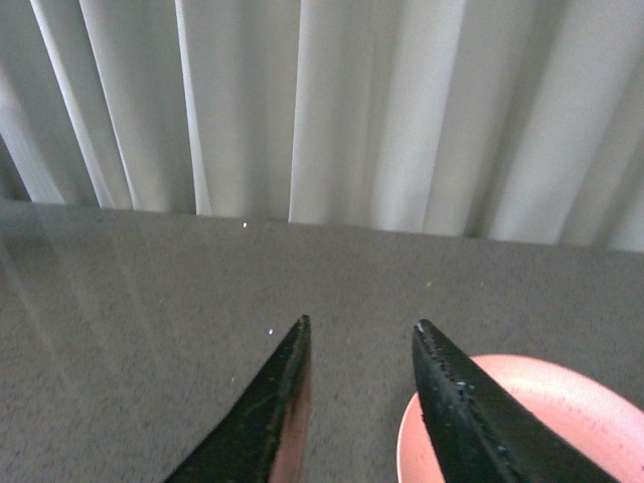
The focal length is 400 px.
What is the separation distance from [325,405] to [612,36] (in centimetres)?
48.7

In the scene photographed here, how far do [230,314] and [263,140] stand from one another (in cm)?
25.2

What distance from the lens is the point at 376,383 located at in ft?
1.26

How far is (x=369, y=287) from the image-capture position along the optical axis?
0.51m

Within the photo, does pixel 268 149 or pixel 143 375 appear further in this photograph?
pixel 268 149

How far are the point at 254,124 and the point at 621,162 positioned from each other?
1.614 feet

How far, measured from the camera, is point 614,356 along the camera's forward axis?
415 mm

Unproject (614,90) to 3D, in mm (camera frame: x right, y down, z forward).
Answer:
(336, -181, 456)

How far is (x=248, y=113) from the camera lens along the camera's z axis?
53.9 centimetres

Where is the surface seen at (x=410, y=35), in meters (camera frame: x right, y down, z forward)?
(0.103, -0.245, 0.461)

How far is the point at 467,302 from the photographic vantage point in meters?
0.48

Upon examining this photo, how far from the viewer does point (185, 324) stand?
1.476 ft

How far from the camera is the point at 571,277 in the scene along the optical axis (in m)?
0.53

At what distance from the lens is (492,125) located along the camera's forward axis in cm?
50.8

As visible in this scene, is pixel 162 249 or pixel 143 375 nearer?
pixel 143 375

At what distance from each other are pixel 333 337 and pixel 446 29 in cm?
36.0

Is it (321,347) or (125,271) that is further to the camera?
(125,271)
